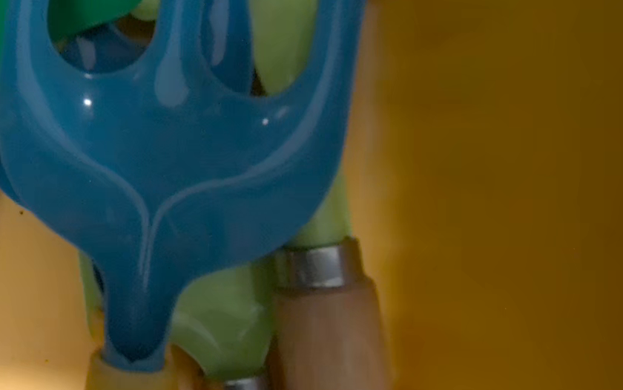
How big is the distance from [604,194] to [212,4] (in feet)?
0.240

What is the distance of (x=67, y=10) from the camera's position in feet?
0.321

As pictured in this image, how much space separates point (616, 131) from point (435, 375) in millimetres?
61

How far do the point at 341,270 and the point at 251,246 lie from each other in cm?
3.3

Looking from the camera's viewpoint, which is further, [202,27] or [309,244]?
[309,244]

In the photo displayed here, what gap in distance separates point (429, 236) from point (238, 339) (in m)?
0.051

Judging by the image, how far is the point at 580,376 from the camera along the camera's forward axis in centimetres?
10.5

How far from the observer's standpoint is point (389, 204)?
146 mm

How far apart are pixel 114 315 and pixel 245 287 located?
0.040 metres

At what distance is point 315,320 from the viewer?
119 mm

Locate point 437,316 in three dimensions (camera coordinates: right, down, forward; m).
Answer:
(0.027, 0.026, 0.133)

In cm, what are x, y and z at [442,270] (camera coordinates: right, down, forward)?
(2.7, 1.6, 13.3)

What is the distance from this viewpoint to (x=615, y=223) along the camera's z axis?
0.333 feet

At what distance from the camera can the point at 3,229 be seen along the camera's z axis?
118 millimetres

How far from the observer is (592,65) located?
10.5 centimetres

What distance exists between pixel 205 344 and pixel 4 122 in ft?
0.218

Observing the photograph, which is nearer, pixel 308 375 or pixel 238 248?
pixel 238 248

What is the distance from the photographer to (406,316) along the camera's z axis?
141mm

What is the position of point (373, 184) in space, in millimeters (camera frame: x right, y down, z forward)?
(14, -3, 149)

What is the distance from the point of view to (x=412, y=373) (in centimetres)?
13.9
